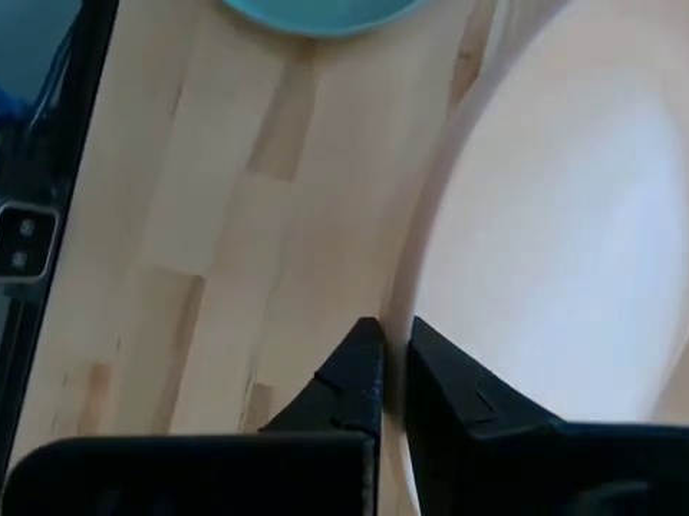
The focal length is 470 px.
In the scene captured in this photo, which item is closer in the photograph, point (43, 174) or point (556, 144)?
point (556, 144)

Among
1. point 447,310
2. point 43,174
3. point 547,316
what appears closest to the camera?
point 447,310

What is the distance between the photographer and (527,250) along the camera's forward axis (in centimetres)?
13.5

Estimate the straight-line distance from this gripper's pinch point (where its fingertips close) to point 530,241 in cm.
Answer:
5.5

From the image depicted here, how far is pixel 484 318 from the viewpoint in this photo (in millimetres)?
131

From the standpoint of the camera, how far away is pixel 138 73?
289mm

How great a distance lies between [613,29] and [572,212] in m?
0.052

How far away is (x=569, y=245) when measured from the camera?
5.63 inches

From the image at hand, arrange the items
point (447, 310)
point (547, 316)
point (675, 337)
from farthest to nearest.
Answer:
point (675, 337)
point (547, 316)
point (447, 310)

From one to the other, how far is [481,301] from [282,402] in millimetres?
194

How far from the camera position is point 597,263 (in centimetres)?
15.1

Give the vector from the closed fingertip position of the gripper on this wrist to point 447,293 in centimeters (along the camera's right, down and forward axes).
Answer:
(1.6, -1.0, 1.4)

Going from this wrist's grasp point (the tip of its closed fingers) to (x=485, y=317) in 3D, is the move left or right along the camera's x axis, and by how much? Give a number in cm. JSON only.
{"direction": "right", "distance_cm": 2.9}

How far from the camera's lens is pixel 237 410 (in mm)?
290

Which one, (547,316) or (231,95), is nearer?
(547,316)

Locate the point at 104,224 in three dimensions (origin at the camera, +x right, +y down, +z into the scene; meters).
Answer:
(-0.151, -0.021, 0.291)

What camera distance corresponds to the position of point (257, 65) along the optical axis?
0.945 feet

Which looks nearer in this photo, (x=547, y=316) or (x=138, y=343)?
(x=547, y=316)

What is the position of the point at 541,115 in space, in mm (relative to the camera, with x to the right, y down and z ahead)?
(54, -39, 127)

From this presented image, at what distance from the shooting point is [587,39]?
0.413ft

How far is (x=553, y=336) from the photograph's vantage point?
14.7 centimetres

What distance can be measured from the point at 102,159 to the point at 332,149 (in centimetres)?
14.4

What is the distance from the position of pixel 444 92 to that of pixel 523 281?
0.608ft

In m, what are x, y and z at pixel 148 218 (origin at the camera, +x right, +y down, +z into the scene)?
(-0.122, -0.025, 0.290)

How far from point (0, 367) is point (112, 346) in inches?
2.86

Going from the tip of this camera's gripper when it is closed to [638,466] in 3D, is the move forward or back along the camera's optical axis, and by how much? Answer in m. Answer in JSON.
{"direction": "back", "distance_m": 0.074}
